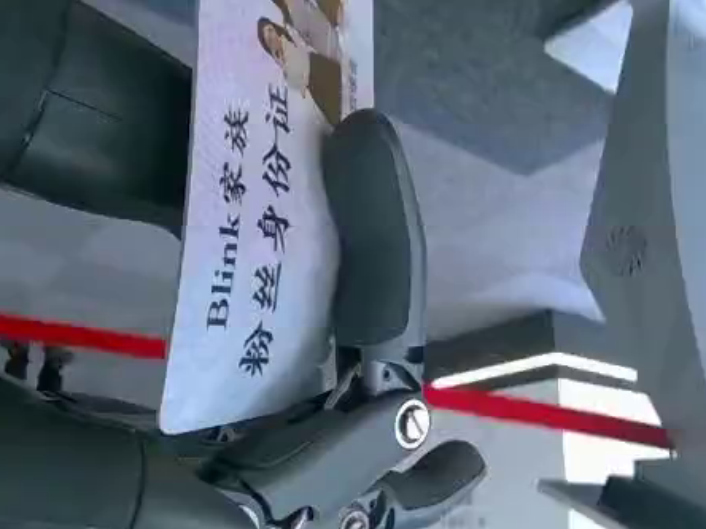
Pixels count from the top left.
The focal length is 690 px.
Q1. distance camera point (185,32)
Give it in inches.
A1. Approximately 61.0 in

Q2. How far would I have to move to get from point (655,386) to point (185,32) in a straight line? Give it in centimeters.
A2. Approximately 121.2 cm

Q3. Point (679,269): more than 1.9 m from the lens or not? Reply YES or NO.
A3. NO

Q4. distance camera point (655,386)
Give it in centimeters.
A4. Approximately 112.4 cm

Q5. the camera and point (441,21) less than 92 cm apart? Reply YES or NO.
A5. NO

